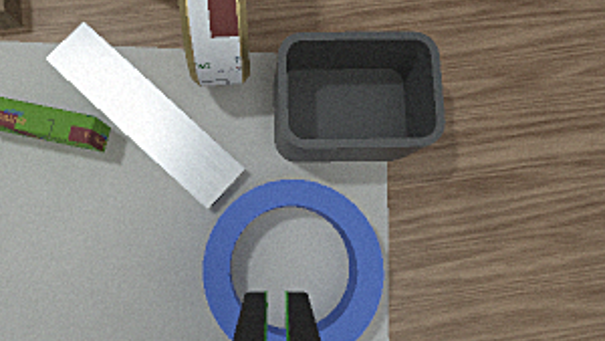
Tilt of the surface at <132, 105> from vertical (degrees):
90
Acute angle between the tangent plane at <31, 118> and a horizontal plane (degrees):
1
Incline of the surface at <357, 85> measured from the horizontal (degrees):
0
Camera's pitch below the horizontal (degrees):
81
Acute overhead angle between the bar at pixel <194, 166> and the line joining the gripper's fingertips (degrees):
43
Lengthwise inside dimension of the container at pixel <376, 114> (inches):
3.3
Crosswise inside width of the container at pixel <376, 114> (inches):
2.3
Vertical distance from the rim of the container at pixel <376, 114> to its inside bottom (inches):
2.0
